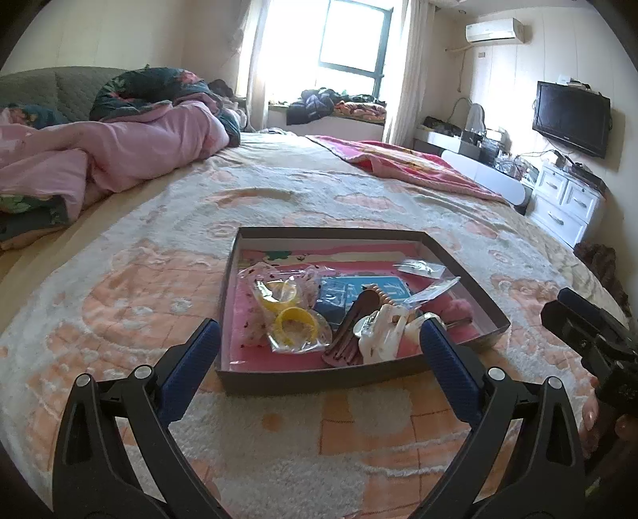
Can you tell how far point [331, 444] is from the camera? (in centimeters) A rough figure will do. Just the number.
14
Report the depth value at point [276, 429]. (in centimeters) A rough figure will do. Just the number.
14
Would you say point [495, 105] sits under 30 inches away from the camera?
no
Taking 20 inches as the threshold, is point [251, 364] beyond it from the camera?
no
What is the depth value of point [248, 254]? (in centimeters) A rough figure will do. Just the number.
33
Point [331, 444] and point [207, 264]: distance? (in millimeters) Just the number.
265
